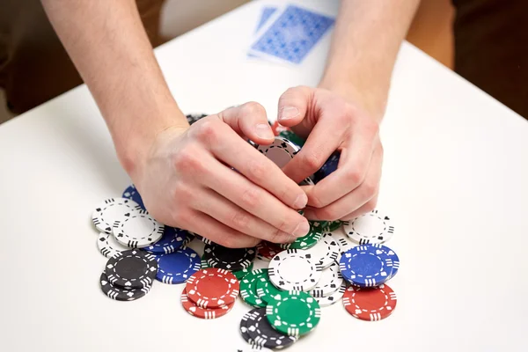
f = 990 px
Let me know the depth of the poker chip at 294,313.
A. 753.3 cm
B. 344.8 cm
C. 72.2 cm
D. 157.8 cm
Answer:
C.
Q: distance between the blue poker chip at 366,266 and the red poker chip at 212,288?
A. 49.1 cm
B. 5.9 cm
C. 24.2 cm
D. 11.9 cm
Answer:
D.
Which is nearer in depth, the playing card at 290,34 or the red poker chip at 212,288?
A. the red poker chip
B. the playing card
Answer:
A.
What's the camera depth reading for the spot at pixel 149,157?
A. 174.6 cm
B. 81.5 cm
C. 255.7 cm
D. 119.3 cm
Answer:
B.
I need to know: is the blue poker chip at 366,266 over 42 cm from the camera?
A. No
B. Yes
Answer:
B.
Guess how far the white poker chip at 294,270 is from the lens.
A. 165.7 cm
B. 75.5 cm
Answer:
B.
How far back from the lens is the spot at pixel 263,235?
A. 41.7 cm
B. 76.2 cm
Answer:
B.
